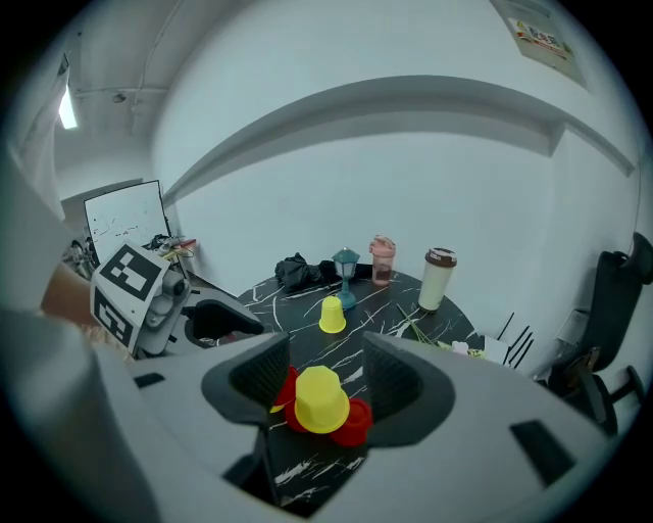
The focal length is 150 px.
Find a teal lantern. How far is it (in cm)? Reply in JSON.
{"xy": [345, 260], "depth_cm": 41.4}
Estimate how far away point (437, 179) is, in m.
0.495
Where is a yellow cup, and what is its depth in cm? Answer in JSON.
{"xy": [332, 322], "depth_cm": 38.1}
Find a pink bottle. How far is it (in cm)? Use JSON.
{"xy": [382, 247], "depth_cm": 53.7}
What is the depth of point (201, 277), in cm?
209.3
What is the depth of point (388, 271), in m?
0.562
